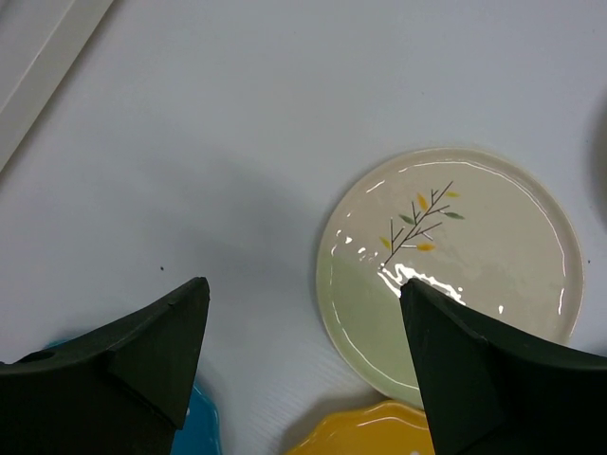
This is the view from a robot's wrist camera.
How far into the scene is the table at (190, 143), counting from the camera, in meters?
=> I'd estimate 0.321 meters.
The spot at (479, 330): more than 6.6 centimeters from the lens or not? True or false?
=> true
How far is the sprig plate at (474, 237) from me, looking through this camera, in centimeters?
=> Maybe 30.2 centimeters.
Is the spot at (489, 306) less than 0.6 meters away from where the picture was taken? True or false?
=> true
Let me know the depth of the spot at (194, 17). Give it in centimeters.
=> The spot at (194, 17) sits about 32.6 centimeters away.
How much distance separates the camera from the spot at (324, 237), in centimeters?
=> I'd say 30.7 centimeters.
